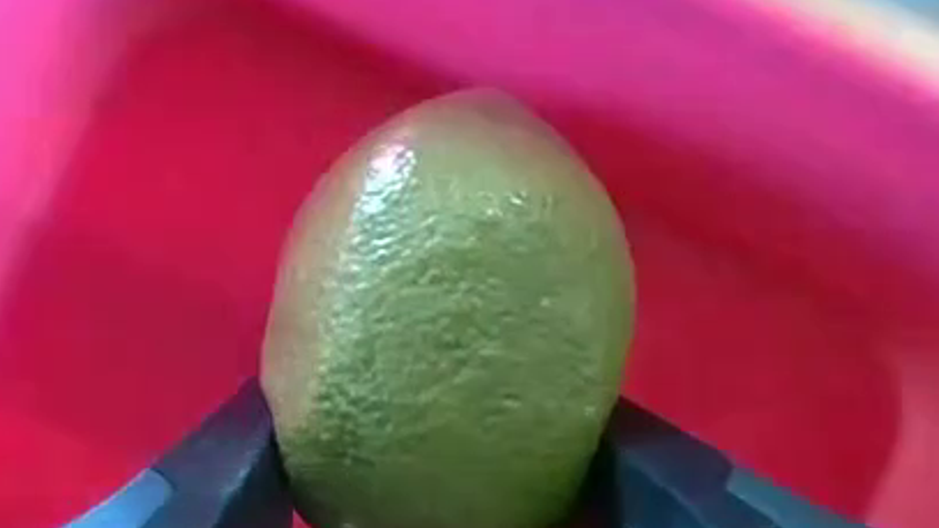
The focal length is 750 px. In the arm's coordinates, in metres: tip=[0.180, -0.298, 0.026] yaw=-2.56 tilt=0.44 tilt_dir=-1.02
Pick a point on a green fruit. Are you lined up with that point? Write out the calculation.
Green fruit: pixel (451, 330)
Going straight down, the gripper lands at: (435, 401)
Offset right in the image ≈ -0.002 m
Offset up in the image ≈ 0.010 m
Image right, in the arm's axes = (cos(yaw), sin(yaw)) = (cos(-2.56), sin(-2.56)) = (-0.836, -0.549)
Image up, in the arm's axes = (-sin(yaw), cos(yaw)) = (0.549, -0.836)
Move = offset right × image right + offset up × image up = -0.002 × (-0.836, -0.549) + 0.010 × (0.549, -0.836) = (0.007, -0.007) m
Target = tip + move = (0.180, -0.298) + (0.007, -0.007) = (0.187, -0.305) m
Distance to move = √(0.007² + (-0.007)²) = 0.010 m
Lined up (within 0.02 m)? 0.010 < 0.02, so yes
